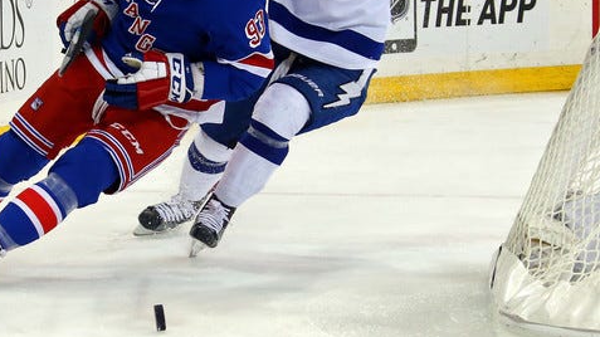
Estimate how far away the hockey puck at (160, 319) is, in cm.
651.2
